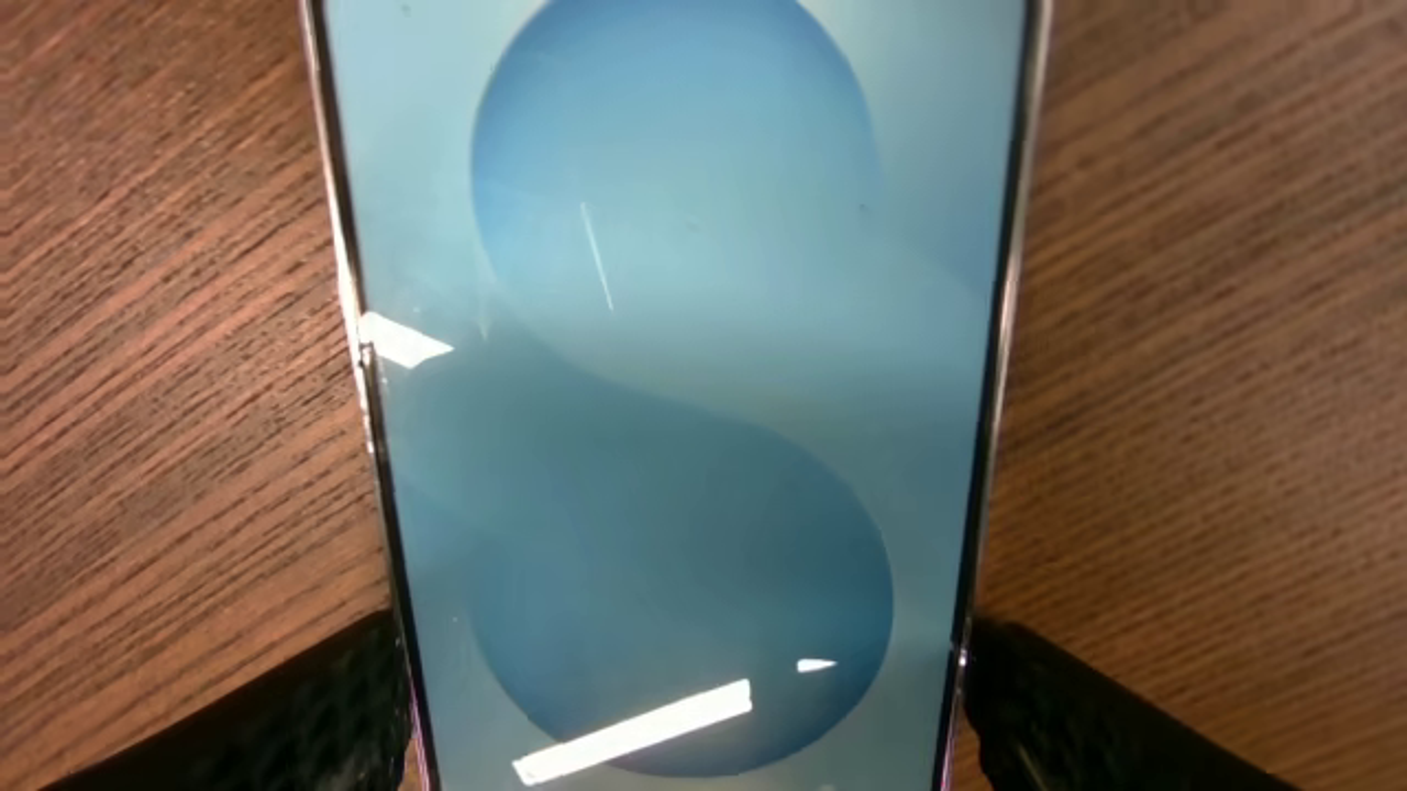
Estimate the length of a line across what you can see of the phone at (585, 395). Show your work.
Physical size ~ 7.7 cm
Opposite edges: (361, 395), (1001, 395)
Size in the image = 1001 - 361 = 640 px
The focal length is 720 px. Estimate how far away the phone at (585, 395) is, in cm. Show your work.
Depth = focal length * physical size / size in the image = 720 * 7.7 / 640 = 8.7 cm
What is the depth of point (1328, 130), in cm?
7.8
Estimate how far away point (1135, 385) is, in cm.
8.7
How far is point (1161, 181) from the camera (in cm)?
7.9
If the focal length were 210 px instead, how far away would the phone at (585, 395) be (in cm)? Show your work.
Depth = focal length * physical size / size in the image = 210 * 7.7 / 640 = 2.5 cm
